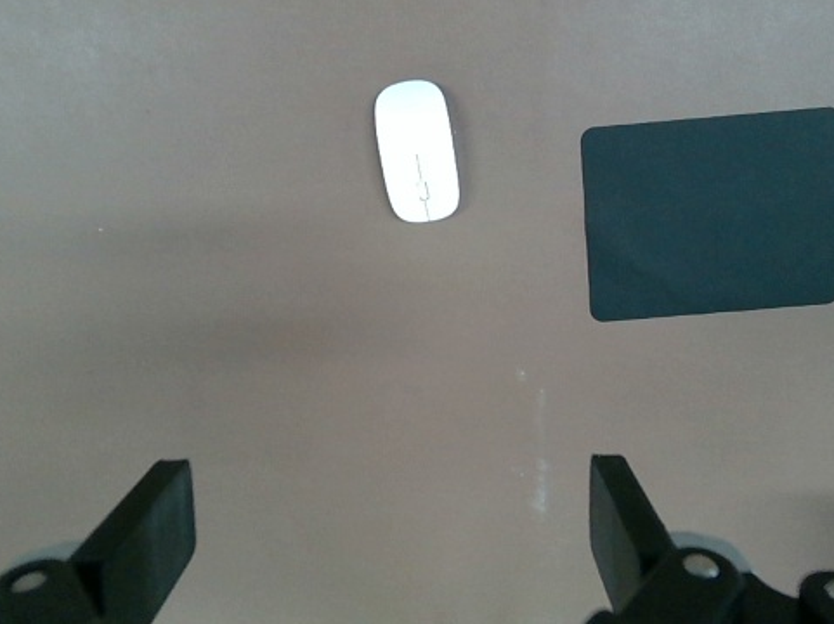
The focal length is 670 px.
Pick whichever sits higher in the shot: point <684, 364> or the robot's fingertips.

point <684, 364>

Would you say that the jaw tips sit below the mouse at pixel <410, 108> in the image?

yes

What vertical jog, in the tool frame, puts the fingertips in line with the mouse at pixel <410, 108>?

up by 4in

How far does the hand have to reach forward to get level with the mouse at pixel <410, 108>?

15in

